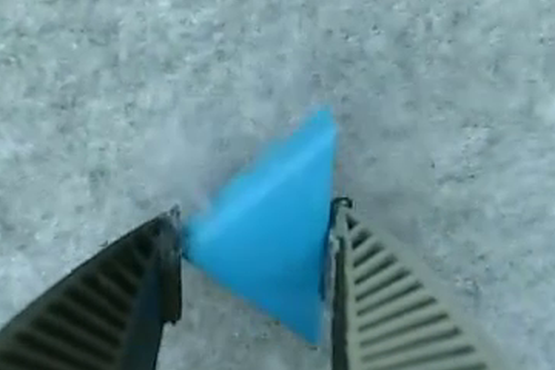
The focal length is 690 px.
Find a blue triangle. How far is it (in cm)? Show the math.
Pixel: (270, 228)
Opposite edges: (192, 216), (328, 228)
Size in pixels = √((328 - 192)² + (228 - 216)²) = 137 px
Actual size ≈ 2.6 cm
Depth = focal length · actual size / size in pixels = 690 · 2.6 / 137 = 13.1 cm
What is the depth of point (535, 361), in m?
0.18
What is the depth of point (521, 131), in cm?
13.5
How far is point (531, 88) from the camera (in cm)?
12.9
